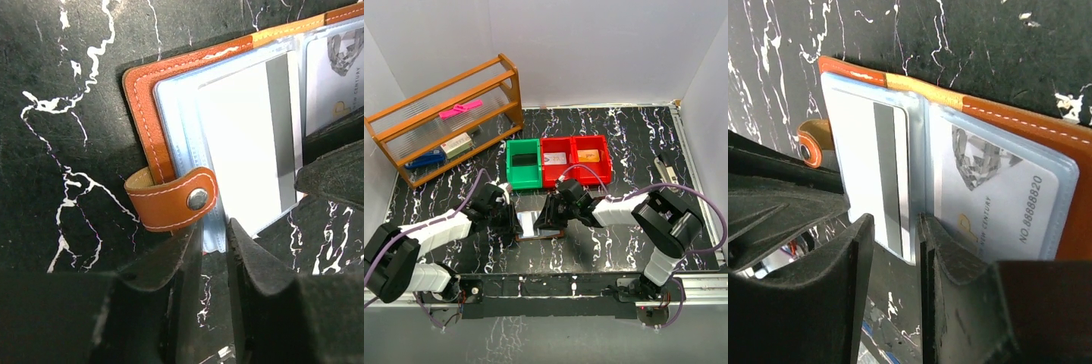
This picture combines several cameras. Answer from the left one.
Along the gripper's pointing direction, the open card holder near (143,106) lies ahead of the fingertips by 1.3 cm.
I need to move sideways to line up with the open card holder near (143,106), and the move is 2.6 cm to the left.
